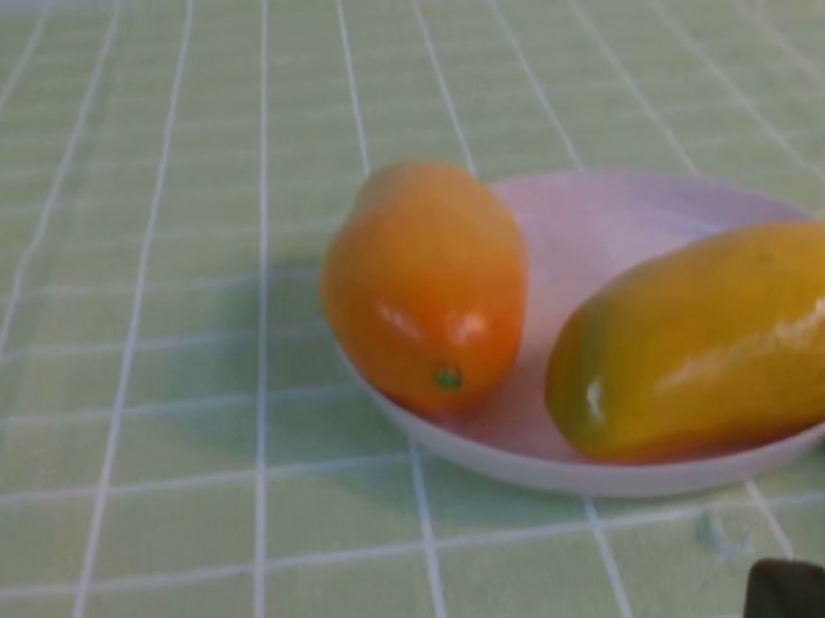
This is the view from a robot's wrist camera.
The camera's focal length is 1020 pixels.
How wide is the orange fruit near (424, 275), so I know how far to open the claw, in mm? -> 65 millimeters
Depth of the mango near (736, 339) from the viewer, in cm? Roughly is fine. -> 27 centimeters
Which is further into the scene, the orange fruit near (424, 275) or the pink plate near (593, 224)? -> The pink plate
